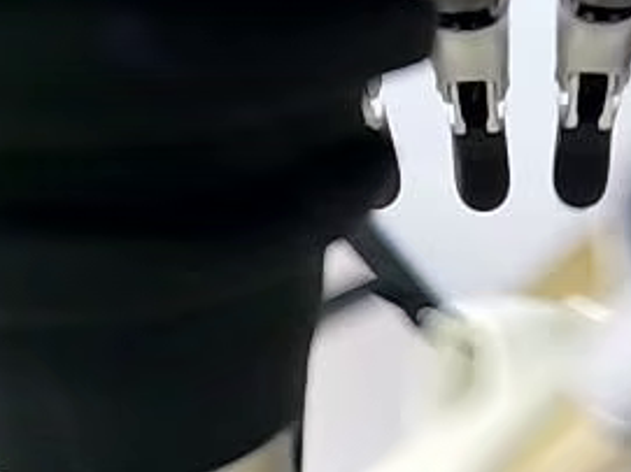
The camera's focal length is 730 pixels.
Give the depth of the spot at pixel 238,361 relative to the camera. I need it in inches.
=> approximately 2.6 in
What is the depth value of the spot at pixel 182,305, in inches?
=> approximately 2.4 in
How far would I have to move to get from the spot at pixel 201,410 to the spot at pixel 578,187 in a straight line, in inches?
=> approximately 4.6 in
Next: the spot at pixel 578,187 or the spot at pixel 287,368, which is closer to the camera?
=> the spot at pixel 287,368
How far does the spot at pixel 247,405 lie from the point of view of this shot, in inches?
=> approximately 2.7 in
